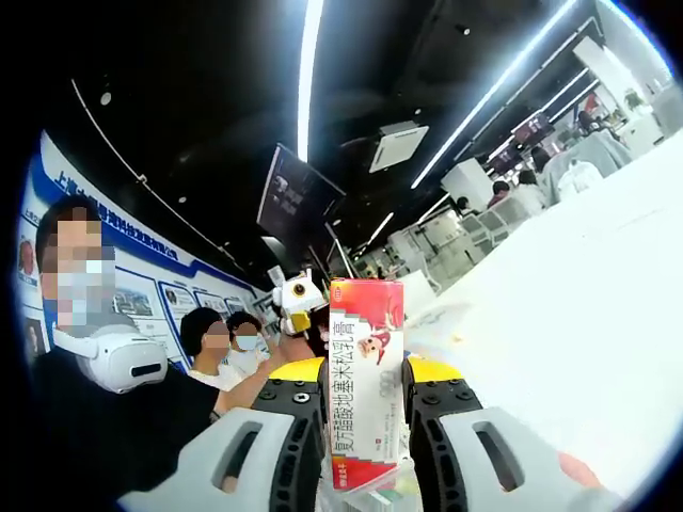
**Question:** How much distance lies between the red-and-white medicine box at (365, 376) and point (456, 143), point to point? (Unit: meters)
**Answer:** 5.293 m

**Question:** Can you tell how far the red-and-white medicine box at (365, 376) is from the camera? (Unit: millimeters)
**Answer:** 104 mm

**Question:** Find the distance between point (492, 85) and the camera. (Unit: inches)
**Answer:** 102.5 in

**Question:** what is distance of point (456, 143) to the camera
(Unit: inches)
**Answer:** 167.0 in

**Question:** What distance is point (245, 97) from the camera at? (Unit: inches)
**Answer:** 57.1 in

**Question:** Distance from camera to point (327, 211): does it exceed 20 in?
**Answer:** Yes

